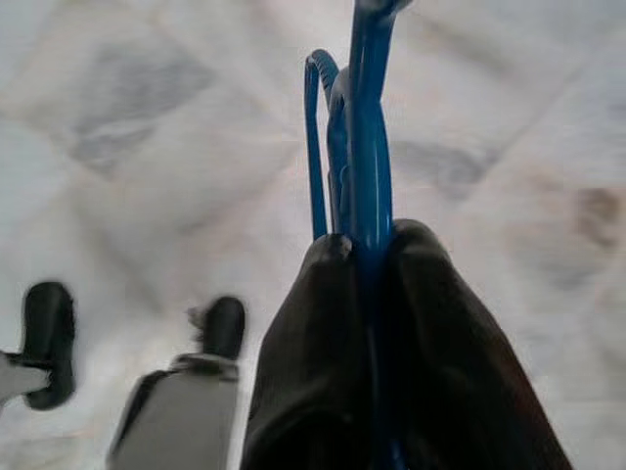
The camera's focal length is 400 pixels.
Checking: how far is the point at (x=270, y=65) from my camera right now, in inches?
Somewhere near 26.1 inches.

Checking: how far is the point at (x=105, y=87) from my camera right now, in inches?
Approximately 25.0 inches.

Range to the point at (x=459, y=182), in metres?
That's 0.731 metres.

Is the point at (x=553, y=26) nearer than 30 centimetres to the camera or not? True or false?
false

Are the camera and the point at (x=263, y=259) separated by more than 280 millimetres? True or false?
true

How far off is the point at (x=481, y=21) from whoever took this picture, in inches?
Roughly 32.4 inches from the viewpoint.

